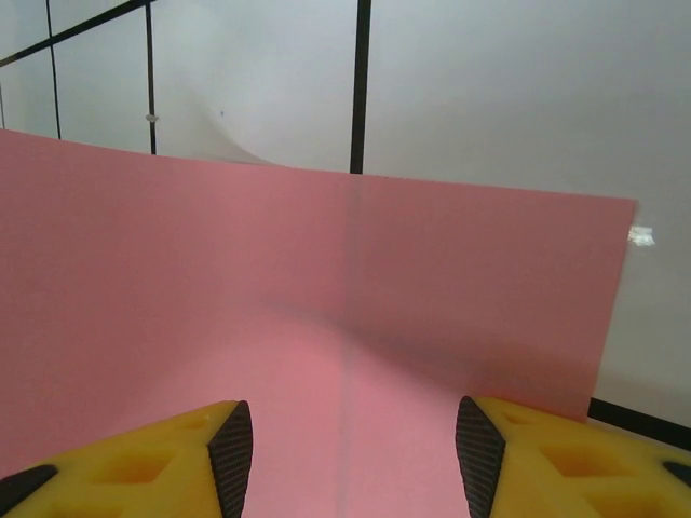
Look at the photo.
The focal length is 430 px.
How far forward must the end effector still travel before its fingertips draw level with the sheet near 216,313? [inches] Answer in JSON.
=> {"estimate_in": 2.2}
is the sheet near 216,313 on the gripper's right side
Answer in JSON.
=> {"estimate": false}
